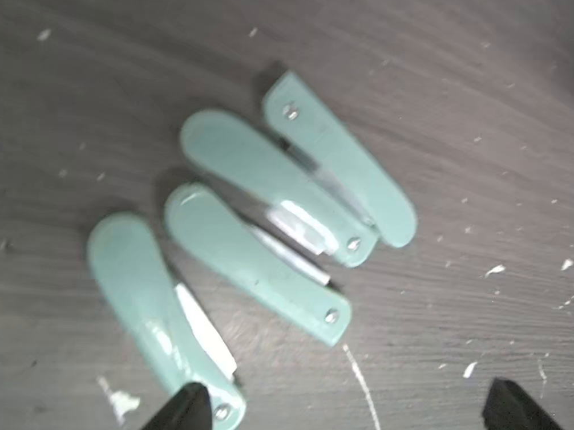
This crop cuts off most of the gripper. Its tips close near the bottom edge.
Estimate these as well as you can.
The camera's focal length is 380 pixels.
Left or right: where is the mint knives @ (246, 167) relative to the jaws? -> Horizontally, the mint knives @ (246, 167) is offset from the gripper to the left.
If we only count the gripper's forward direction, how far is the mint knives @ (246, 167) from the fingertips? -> Projected onto the approach axis, the distance from the fingertips to the mint knives @ (246, 167) comes to 78 mm.
